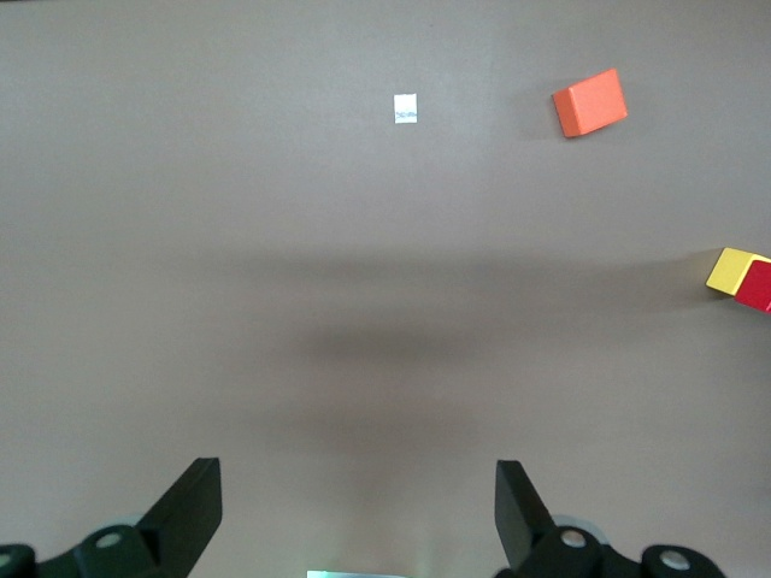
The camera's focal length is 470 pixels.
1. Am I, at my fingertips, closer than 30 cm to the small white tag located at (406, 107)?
no
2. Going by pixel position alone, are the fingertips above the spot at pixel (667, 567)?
yes
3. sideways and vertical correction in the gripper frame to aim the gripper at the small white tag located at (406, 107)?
right 2.8 cm / up 23.4 cm
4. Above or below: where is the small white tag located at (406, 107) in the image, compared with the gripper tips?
above
